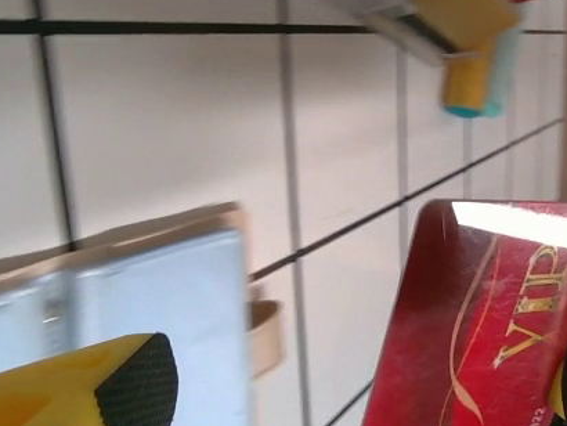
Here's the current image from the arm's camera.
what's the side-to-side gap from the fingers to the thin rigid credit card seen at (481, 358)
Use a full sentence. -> The side offset from the fingertips to the thin rigid credit card seen at (481, 358) works out to 0.023 m to the right.
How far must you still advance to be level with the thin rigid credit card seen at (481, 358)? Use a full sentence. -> In the pointing direction, the distance still to close between the jaws and the thin rigid credit card seen at (481, 358) is 0.011 m.
